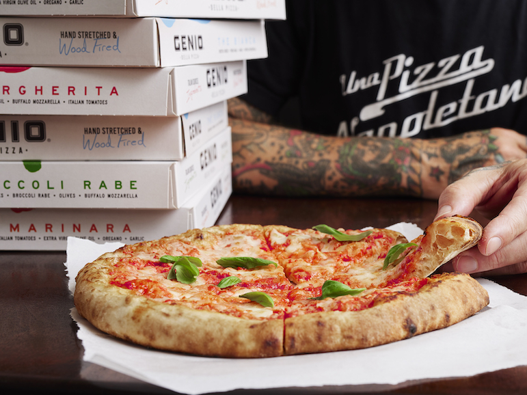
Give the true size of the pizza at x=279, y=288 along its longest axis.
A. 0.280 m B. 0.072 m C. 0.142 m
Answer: A
